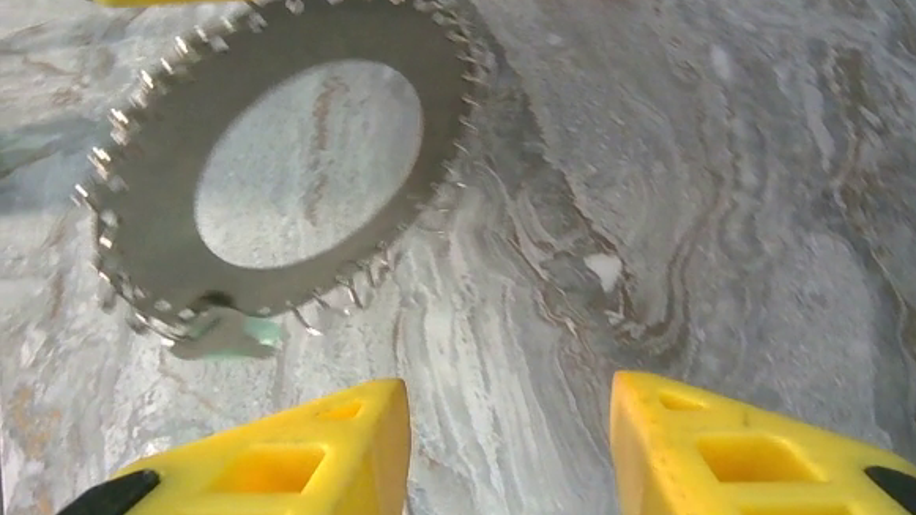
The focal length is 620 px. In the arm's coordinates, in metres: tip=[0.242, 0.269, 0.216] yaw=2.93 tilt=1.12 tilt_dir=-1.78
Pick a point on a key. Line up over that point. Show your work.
Key: at (235, 337)
Spot straight below the gripper: below the picture
Offset right in the picture ~ -0.096 m
Offset up in the picture ~ 0.060 m
Picture right, in the arm's axes = (cos(yaw), sin(yaw)) = (cos(2.93), sin(2.93)) = (-0.978, 0.210)
Picture up, in the arm's axes = (-sin(yaw), cos(yaw)) = (-0.210, -0.978)
Move = offset right * picture right + offset up * picture up = -0.096 * (-0.978, 0.210) + 0.060 * (-0.210, -0.978) = (0.081, -0.079) m
Goal = tip + move = (0.242, 0.269) + (0.081, -0.079) = (0.323, 0.190) m
Length of the move = sqrt(0.081**2 + (-0.079)**2) = 0.113 m
Already lined up (within 0.02 m)? 0.113 >= 0.02, so no
